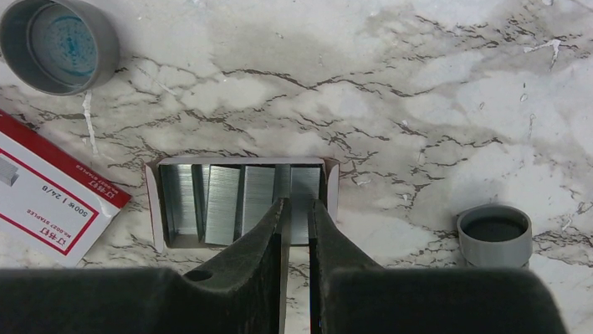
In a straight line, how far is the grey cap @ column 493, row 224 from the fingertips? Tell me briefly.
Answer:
Measured at the fingertips, my distance to the grey cap @ column 493, row 224 is 8.6 cm.
